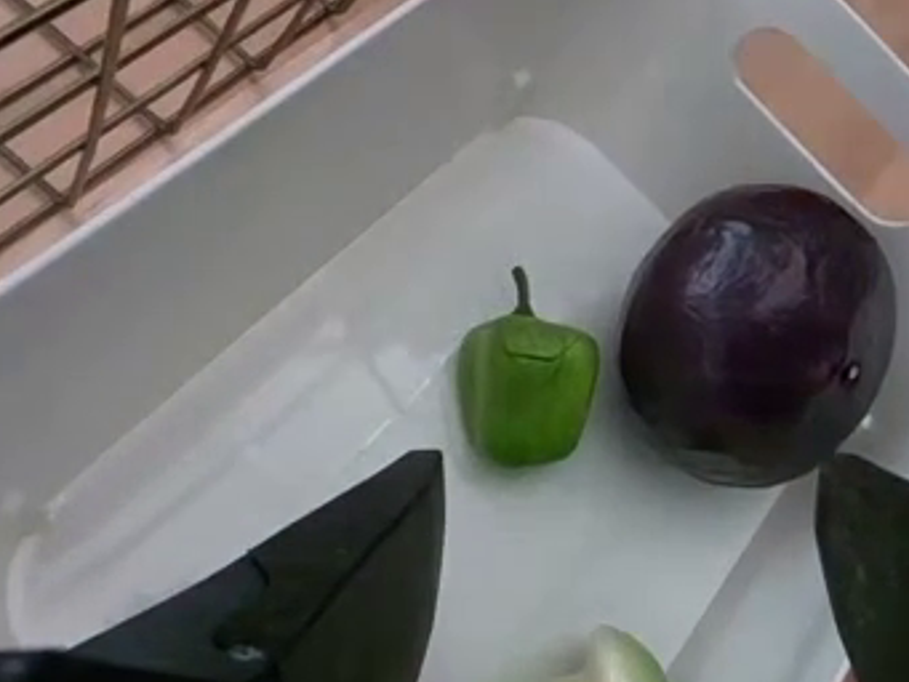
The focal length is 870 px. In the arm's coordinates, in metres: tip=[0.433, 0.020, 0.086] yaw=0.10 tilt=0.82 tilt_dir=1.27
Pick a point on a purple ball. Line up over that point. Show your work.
Purple ball: at (755, 331)
Going straight down, the gripper lands at: (427, 587)
Error right in the image ~ 0.051 m
Error up in the image ~ 0.046 m
Image right, in the arm's axes = (cos(yaw), sin(yaw)) = (cos(0.10), sin(0.10)) = (0.995, 0.100)
Image up, in the arm's axes = (-sin(yaw), cos(yaw)) = (-0.100, 0.995)
Move = error right * image right + error up * image up = 0.051 * (0.995, 0.100) + 0.046 * (-0.100, 0.995) = (0.046, 0.051) m
Target = tip + move = (0.433, 0.020) + (0.046, 0.051) = (0.479, 0.071) m
Length of the move = sqrt(0.046**2 + 0.051**2) = 0.069 m
Lined up before the move (within 0.02 m)? 0.069 >= 0.02, so no
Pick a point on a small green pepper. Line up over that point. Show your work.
Small green pepper: at (529, 384)
Going straight down, the gripper lands at: (427, 587)
Error right in the image ~ 0.013 m
Error up in the image ~ 0.040 m
Image right, in the arm's axes = (cos(yaw), sin(yaw)) = (cos(0.10), sin(0.10)) = (0.995, 0.100)
Image up, in the arm's axes = (-sin(yaw), cos(yaw)) = (-0.100, 0.995)
Move = error right * image right + error up * image up = 0.013 * (0.995, 0.100) + 0.040 * (-0.100, 0.995) = (0.009, 0.041) m
Target = tip + move = (0.433, 0.020) + (0.009, 0.041) = (0.442, 0.061) m
Length of the move = sqrt(0.009**2 + 0.041**2) = 0.042 m
Lined up before the move (within 0.02 m)? 0.042 >= 0.02, so no
